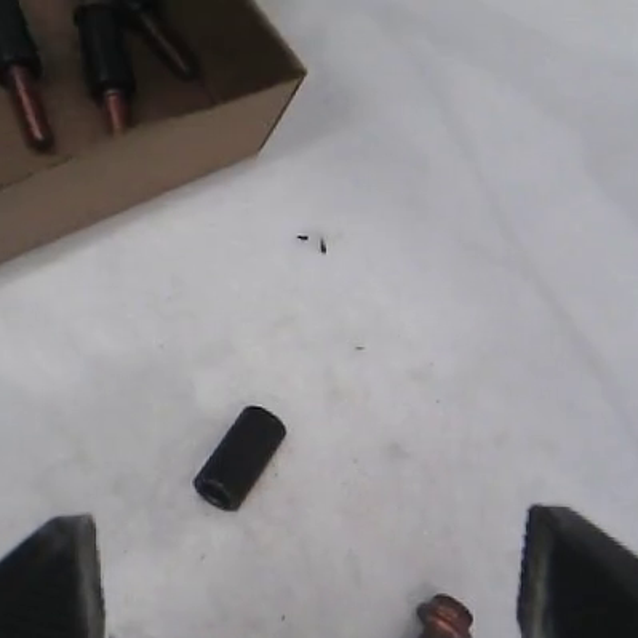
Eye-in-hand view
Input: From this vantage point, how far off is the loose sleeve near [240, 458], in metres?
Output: About 0.256 m from the camera.
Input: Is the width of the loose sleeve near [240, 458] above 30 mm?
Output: No
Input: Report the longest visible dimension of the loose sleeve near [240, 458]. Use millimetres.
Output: close to 36 mm
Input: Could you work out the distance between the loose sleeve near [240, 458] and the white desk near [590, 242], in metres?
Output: About 0.220 m.
